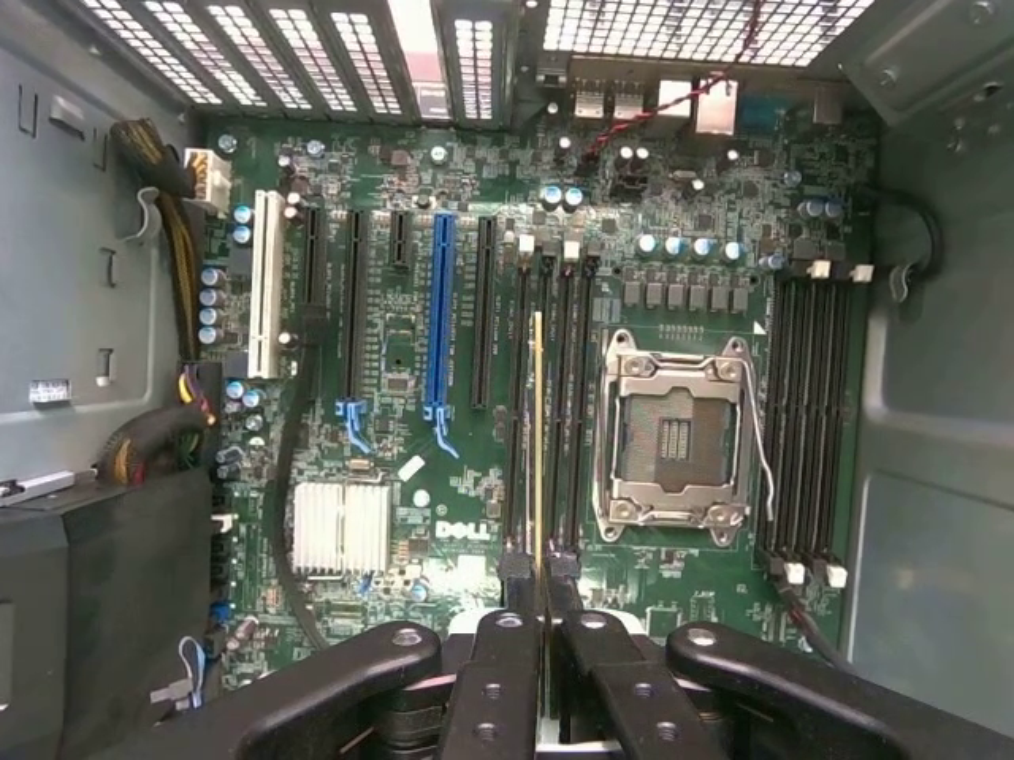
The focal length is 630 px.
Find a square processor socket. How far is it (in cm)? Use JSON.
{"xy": [674, 431], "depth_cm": 30.1}
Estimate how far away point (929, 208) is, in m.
0.267
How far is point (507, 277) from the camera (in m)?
0.299
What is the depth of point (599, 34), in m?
0.244
